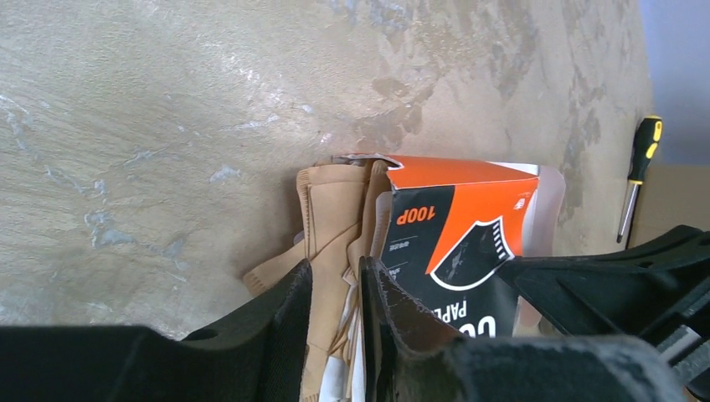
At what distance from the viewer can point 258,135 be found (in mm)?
164

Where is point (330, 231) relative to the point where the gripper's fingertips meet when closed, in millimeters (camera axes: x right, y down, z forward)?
(-7, -11, 25)

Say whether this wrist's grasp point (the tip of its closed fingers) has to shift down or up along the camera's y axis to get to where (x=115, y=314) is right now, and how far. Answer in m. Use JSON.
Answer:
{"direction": "down", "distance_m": 0.019}

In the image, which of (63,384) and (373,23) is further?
(373,23)

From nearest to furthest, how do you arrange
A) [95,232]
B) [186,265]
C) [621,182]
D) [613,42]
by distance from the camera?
1. [95,232]
2. [186,265]
3. [613,42]
4. [621,182]

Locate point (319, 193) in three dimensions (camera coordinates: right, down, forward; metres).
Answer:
(-0.019, -0.005, 0.164)

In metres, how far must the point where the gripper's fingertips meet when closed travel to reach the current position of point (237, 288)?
0.057

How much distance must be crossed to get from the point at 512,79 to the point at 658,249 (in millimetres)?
163

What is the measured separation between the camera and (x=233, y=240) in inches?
6.49

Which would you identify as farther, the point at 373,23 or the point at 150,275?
the point at 373,23

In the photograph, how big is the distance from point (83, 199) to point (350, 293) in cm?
12.1

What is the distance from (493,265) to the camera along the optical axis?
0.779 ft

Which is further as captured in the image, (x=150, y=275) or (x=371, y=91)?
(x=371, y=91)

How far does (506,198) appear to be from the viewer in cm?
21.8

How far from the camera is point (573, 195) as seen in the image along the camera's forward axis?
1.395 ft

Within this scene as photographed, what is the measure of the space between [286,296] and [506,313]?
0.654 ft

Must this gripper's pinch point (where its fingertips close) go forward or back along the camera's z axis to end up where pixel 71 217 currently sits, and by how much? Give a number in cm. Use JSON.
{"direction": "back", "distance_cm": 2.3}

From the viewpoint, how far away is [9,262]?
117 millimetres

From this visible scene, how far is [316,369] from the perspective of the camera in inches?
7.35

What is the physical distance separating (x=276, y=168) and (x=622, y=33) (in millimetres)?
494

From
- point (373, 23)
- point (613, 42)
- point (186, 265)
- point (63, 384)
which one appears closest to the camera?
point (63, 384)

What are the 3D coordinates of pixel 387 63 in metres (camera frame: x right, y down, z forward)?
(0.015, -0.081, 0.206)

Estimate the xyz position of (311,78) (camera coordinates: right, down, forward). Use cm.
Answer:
(-2.4, -6.2, 17.7)

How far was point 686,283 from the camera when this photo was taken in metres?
0.194

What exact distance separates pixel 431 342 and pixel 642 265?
20.6cm

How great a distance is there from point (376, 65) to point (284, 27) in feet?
0.191

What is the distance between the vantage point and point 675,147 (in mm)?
679
